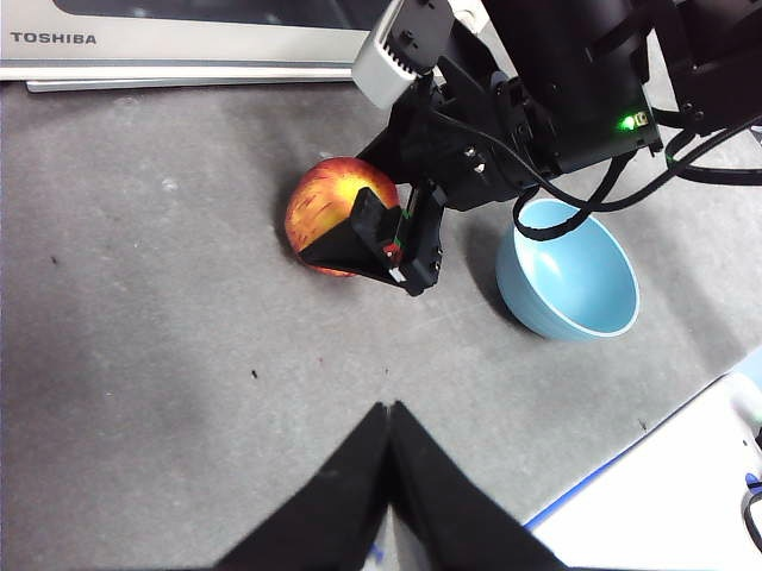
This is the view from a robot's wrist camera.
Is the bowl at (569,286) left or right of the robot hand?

right

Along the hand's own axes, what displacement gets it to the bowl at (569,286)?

6.1 inches right / 3.7 inches down / 13.2 inches forward

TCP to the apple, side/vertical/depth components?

1.7 inches left / 0.2 inches up / 8.5 inches forward

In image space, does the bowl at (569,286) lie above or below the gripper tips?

above

